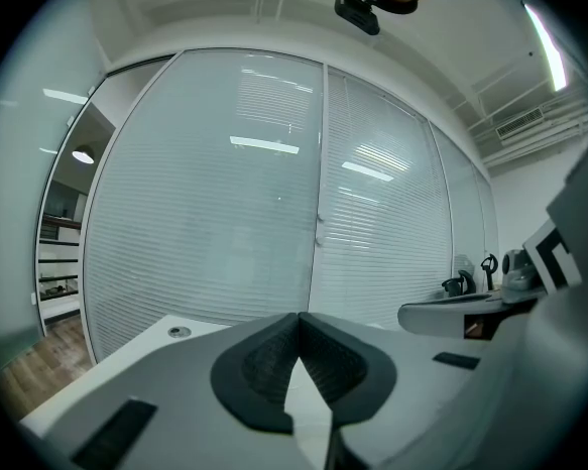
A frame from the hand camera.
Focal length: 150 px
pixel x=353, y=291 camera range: 596 mm.
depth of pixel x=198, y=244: 489 mm.
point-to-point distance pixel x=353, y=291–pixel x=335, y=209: 358 mm.
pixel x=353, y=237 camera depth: 620 mm.
